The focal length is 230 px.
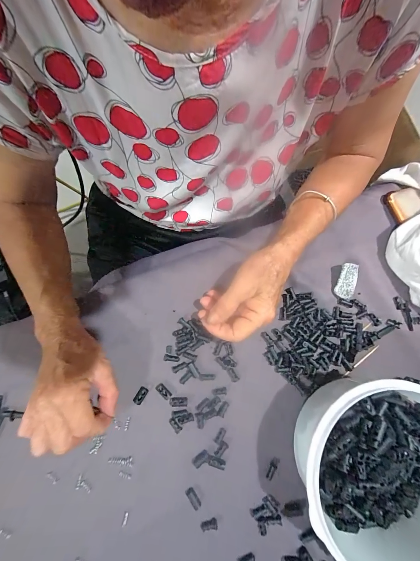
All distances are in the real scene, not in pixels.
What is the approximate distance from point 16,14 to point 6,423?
365mm

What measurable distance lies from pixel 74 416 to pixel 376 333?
0.347 m

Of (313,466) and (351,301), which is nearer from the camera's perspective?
(313,466)

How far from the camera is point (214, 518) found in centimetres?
25.2

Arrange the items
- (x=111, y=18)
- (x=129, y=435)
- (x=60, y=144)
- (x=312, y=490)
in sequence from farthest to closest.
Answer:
(x=129, y=435) > (x=60, y=144) > (x=312, y=490) > (x=111, y=18)

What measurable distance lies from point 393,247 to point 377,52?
0.210 meters

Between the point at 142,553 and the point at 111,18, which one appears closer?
the point at 111,18

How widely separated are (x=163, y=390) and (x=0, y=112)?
297mm

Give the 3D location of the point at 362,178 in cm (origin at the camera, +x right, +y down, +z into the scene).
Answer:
(18.8, -12.6, 28.9)

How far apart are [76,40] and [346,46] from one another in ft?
0.665

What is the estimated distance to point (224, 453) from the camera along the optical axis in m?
0.264

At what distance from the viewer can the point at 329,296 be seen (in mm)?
301

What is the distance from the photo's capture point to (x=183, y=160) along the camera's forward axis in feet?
0.810

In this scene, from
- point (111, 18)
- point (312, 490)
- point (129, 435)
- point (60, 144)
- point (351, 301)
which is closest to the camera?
point (111, 18)

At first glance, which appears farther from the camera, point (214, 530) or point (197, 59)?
point (214, 530)

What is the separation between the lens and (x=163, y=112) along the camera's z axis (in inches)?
7.65

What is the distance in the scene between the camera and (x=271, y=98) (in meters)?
0.207

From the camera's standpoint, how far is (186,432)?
269 millimetres

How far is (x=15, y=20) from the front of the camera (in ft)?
0.463

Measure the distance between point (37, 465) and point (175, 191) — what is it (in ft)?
1.145

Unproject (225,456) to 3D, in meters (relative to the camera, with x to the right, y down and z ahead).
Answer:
(0.018, 0.198, 0.264)

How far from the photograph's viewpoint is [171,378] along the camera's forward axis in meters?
0.282

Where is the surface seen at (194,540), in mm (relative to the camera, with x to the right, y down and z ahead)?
(-17, 276, 248)
